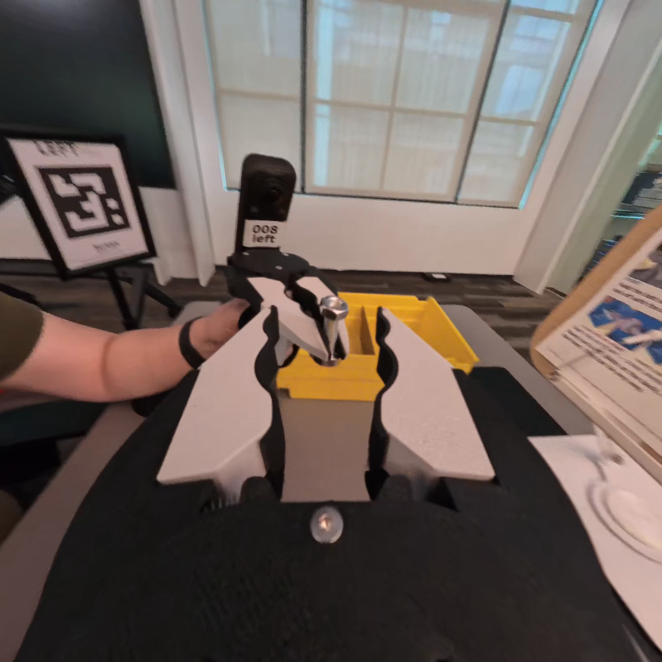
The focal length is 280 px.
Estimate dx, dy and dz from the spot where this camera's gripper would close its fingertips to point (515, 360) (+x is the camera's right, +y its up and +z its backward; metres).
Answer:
(0.391, -0.075, -0.431)

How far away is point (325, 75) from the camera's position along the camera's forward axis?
7.325ft

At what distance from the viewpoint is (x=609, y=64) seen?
226.0 cm

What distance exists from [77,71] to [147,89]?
0.748ft

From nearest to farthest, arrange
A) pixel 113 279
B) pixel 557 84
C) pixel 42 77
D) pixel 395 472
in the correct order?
pixel 395 472 → pixel 113 279 → pixel 42 77 → pixel 557 84

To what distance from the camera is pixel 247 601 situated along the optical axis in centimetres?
4.2

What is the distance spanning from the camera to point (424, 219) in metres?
2.822

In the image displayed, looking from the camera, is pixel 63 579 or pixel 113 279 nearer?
pixel 63 579

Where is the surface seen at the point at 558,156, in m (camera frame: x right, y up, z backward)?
(2.161, 1.656, -2.640)

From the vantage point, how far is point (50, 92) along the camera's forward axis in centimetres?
100.7

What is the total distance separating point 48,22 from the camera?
91.8 cm

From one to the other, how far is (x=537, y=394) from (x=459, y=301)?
2303 millimetres

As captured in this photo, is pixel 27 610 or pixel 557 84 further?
pixel 557 84

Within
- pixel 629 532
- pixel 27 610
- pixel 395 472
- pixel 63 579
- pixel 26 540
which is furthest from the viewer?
pixel 629 532

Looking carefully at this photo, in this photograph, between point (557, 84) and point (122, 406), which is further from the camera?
point (557, 84)

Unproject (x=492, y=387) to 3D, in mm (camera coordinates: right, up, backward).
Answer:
(294, -103, -507)

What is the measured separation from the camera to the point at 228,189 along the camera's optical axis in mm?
2555

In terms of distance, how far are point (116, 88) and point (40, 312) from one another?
3.881ft

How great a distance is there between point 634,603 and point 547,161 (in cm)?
352.5

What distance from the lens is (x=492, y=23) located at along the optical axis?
7.115ft

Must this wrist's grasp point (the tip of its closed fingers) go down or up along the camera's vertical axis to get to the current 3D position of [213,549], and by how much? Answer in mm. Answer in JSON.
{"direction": "down", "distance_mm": 50}

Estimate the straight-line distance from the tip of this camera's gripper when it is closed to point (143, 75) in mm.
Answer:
1423

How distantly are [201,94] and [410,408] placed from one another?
2.973 m

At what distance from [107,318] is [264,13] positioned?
97.34 inches

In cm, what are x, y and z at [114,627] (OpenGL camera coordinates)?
(-3.1, -4.2, -3.9)

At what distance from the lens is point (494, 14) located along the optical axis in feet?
7.039

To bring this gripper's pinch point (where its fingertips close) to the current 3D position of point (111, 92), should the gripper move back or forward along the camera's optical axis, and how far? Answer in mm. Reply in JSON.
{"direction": "forward", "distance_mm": 868}
